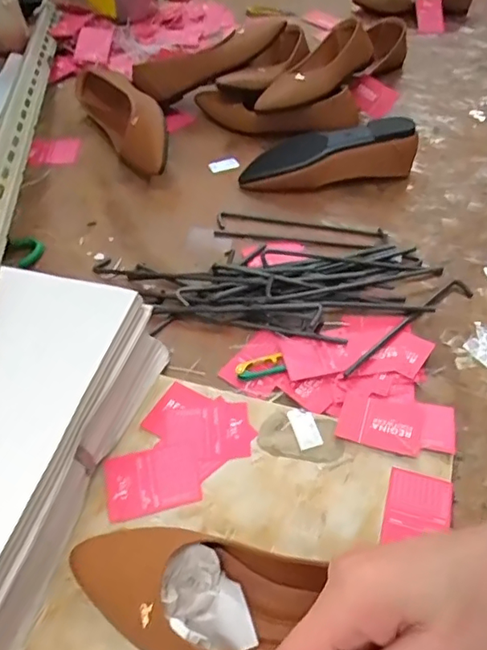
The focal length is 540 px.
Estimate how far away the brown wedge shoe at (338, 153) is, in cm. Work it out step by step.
Edges: (245, 168), (417, 144)
Real size across the view: about 23.8 cm
Apparent size = sqrt((417 - 245)^2 + (168 - 144)^2) = 174 px
Distance = focal length * real size / apparent size = 540 * 23.8 / 174 = 73.9 cm
